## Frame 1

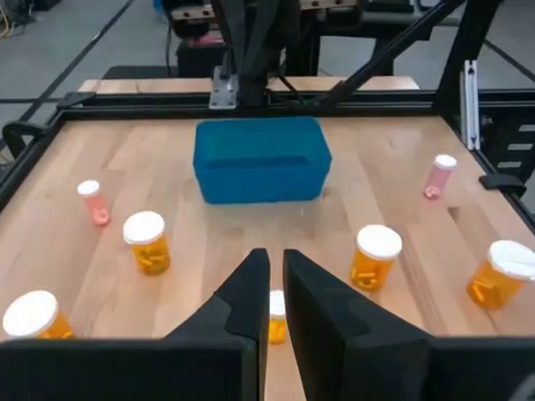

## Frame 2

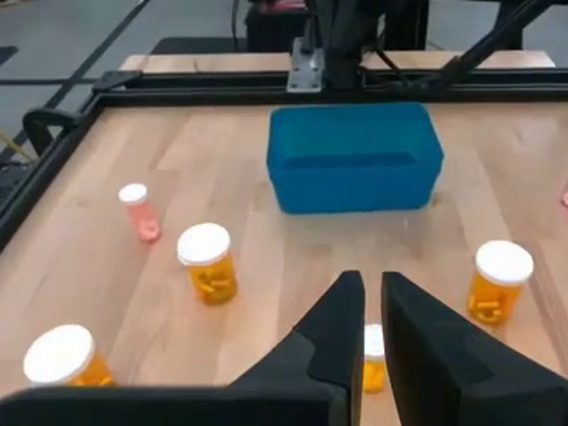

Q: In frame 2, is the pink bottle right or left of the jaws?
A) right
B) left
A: B) left
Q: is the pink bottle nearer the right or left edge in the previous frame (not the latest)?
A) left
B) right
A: A) left
